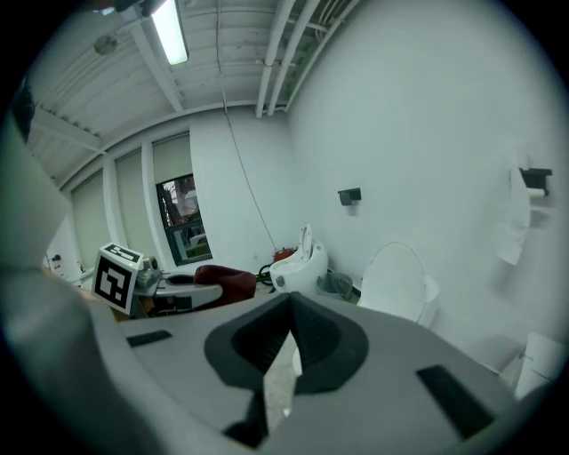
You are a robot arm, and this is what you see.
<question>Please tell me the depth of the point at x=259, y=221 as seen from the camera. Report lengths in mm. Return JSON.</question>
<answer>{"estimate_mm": 1984}</answer>
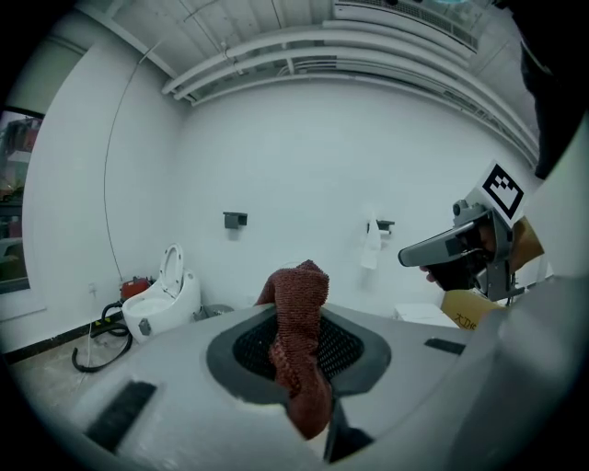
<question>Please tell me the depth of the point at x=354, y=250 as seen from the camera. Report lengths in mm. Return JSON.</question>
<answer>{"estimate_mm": 1003}</answer>
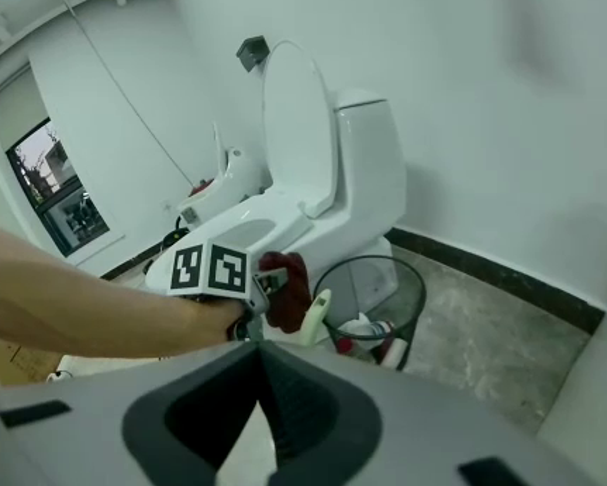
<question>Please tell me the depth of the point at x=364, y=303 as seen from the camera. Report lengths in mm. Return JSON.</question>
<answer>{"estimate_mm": 633}</answer>
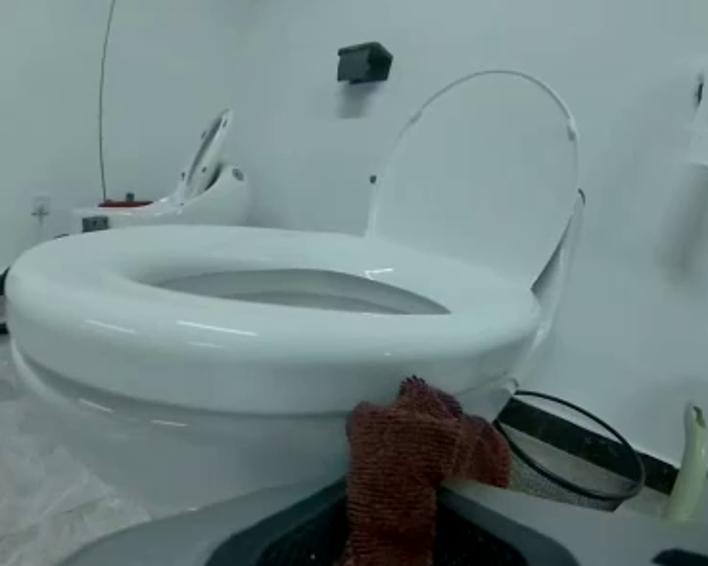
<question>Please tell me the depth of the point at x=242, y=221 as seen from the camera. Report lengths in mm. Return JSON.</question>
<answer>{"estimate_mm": 1090}</answer>
